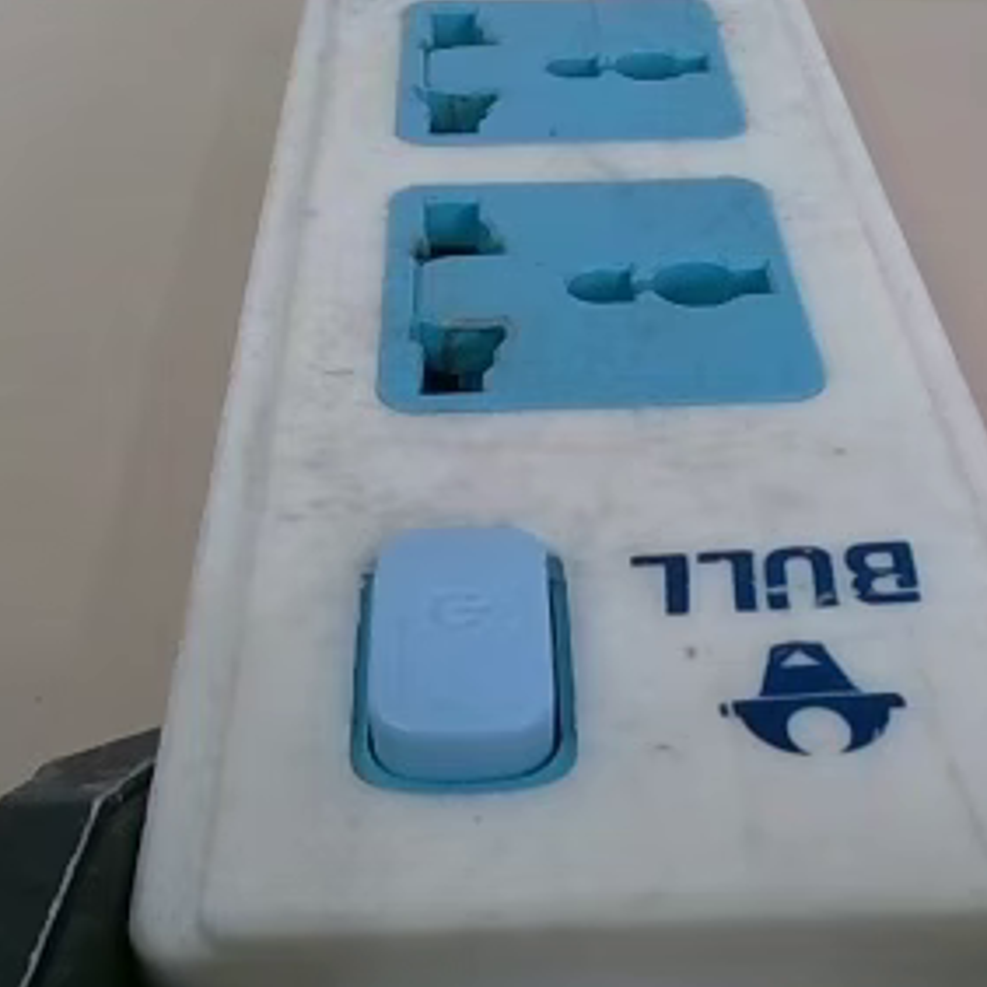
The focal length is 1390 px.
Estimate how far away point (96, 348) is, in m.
0.15
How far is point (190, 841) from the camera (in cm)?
7.2
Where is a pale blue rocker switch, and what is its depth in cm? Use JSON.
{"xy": [460, 652], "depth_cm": 7.8}
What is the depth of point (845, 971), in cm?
7.2
